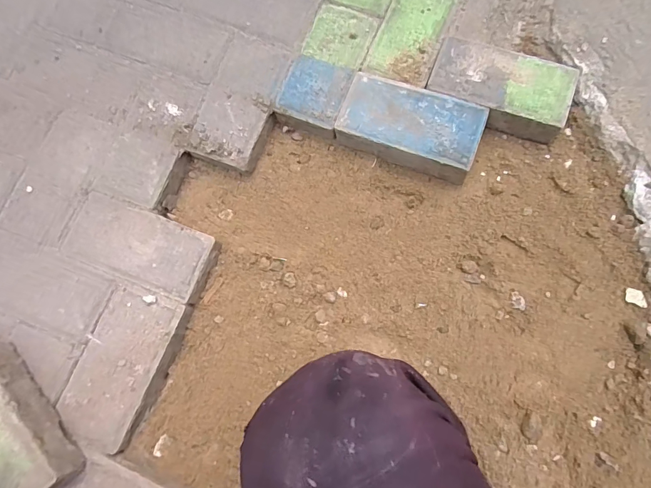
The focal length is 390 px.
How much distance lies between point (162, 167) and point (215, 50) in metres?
0.20

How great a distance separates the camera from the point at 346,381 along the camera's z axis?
0.23 meters

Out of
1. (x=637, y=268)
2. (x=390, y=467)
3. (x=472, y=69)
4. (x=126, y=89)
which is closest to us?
(x=390, y=467)

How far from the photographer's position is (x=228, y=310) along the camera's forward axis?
1.984 ft

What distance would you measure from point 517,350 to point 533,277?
0.11m

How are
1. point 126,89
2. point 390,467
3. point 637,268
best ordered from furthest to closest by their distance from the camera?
point 126,89, point 637,268, point 390,467

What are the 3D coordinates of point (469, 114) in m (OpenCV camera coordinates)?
(0.212, -0.189, 0.559)

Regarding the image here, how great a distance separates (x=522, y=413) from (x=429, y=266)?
0.23 metres

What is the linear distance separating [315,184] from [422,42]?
0.28 metres

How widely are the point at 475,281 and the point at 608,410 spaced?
23.6 centimetres

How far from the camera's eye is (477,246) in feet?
1.85

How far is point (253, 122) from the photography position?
24.13 inches

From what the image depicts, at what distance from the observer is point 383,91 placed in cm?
58.5

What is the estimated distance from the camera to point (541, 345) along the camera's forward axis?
1.735 ft

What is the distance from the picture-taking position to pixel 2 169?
63.6 cm

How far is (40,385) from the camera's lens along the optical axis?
1.849 ft

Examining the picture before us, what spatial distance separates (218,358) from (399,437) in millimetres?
446

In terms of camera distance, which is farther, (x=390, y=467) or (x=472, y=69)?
(x=472, y=69)

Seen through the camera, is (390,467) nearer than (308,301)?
Yes

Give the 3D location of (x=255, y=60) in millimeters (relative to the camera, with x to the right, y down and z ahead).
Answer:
(-108, -290, 632)

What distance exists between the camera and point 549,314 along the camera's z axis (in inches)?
21.11

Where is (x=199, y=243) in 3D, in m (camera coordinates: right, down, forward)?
(-0.179, -0.001, 0.586)

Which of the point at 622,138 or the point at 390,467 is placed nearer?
the point at 390,467
